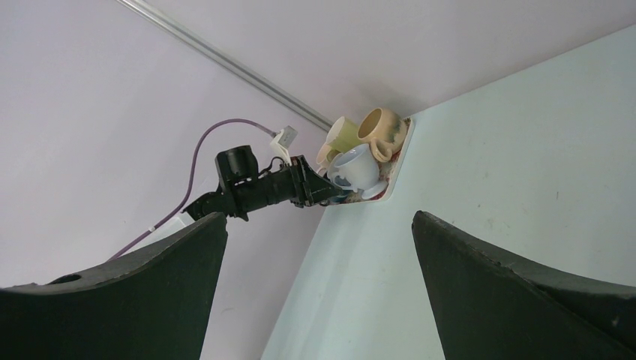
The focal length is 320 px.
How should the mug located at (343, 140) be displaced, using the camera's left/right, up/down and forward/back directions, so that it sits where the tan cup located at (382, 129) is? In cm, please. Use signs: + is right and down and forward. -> (+7.8, -1.1, -10.5)
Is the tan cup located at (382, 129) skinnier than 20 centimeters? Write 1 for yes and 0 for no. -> 1
